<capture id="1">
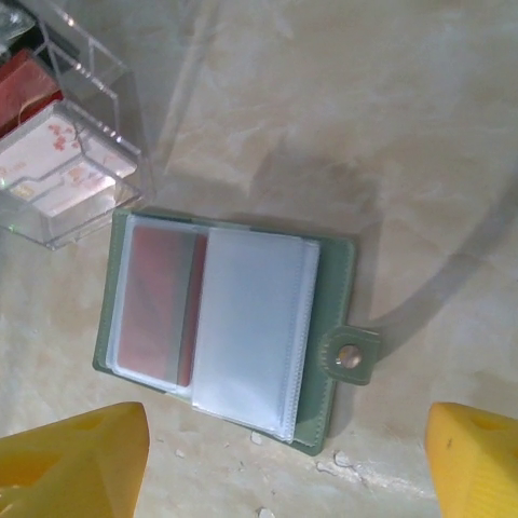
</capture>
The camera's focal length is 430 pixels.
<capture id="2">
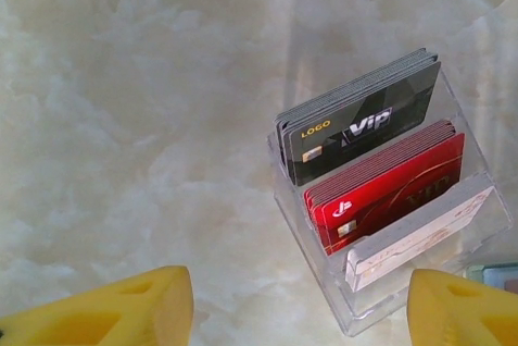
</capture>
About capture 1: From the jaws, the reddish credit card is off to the left as seen in the photo.
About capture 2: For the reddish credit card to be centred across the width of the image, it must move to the left.
